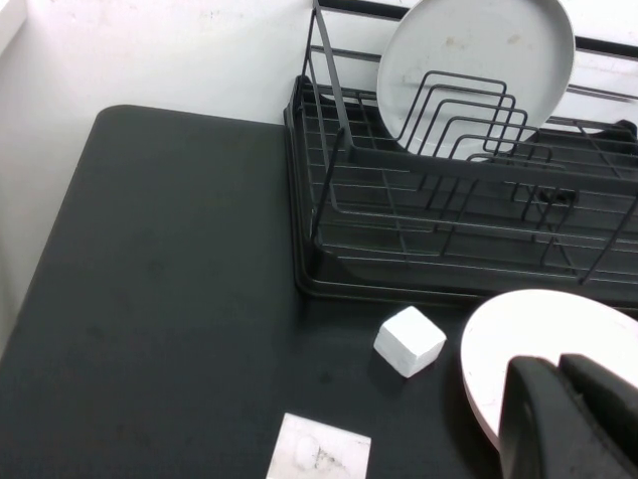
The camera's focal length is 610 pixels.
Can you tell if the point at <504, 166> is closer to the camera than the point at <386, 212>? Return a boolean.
true
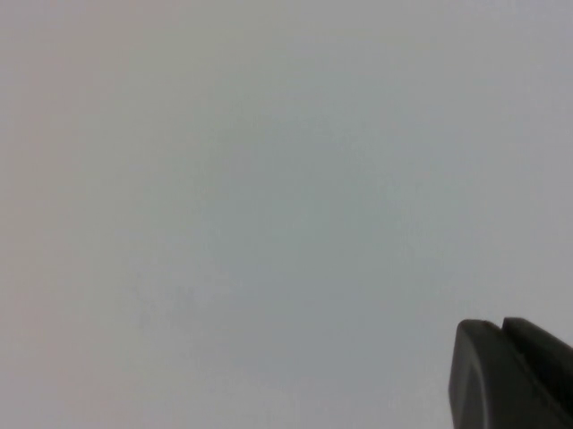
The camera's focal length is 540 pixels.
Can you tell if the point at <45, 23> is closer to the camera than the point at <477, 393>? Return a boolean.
false
